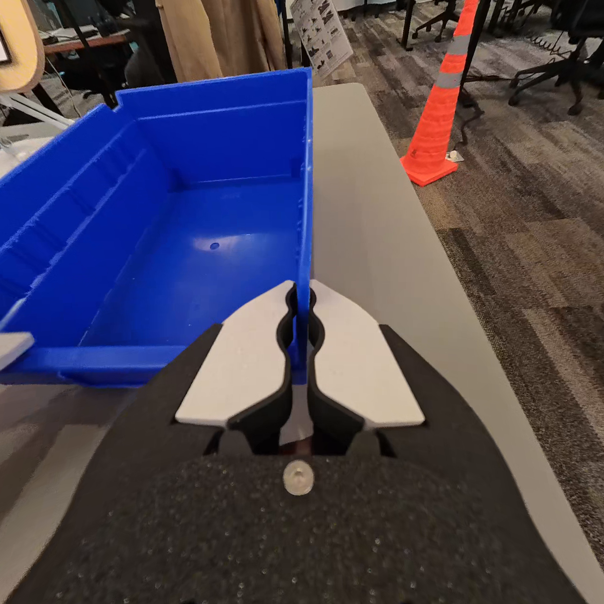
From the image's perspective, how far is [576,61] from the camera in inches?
72.28

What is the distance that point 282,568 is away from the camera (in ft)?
0.128

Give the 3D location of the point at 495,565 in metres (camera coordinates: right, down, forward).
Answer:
(0.030, 0.041, 0.040)

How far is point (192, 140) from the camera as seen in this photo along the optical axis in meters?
0.303

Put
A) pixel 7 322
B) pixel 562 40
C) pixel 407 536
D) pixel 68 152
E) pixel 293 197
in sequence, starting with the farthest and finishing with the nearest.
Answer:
pixel 562 40, pixel 293 197, pixel 68 152, pixel 7 322, pixel 407 536

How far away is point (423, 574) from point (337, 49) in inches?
95.81

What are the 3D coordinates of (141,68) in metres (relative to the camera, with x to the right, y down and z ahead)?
(-0.887, -1.289, 1.397)

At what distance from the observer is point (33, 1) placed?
7.537 ft

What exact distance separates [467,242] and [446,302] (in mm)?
1248

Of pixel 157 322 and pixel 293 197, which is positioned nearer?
pixel 157 322

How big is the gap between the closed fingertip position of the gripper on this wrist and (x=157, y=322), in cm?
14.6

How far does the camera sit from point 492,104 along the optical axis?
2016 mm

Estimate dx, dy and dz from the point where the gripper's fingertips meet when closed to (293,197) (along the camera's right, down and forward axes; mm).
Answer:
(-10, -116, 160)

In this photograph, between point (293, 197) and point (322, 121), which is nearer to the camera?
point (293, 197)

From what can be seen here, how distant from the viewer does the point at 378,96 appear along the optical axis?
233.9 centimetres

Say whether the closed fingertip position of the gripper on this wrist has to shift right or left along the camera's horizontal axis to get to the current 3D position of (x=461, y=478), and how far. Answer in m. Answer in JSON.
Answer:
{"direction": "right", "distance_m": 0.034}

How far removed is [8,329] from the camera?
0.551 ft

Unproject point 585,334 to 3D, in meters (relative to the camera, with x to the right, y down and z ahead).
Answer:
(1.006, 0.116, 0.900)

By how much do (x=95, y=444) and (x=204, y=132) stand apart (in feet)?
1.048

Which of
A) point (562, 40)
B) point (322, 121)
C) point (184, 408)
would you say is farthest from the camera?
point (562, 40)

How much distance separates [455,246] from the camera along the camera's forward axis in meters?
1.204

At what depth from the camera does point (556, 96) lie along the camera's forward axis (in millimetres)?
1972

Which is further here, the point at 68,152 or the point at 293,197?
the point at 293,197

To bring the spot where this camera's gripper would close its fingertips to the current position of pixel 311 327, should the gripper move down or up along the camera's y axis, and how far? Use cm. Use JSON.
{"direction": "down", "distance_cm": 2.0}

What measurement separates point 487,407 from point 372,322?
0.121m

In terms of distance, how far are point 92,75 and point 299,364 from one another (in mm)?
3039

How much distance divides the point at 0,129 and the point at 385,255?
2.876 feet
